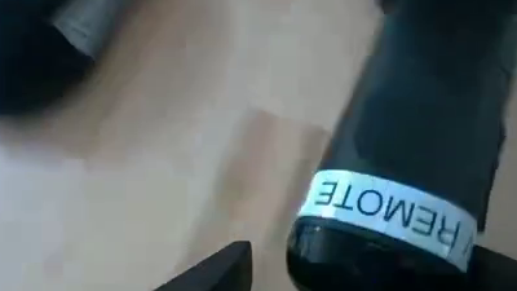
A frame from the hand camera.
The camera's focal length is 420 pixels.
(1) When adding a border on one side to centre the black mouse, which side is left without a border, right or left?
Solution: Right
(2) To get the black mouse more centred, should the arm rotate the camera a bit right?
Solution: No
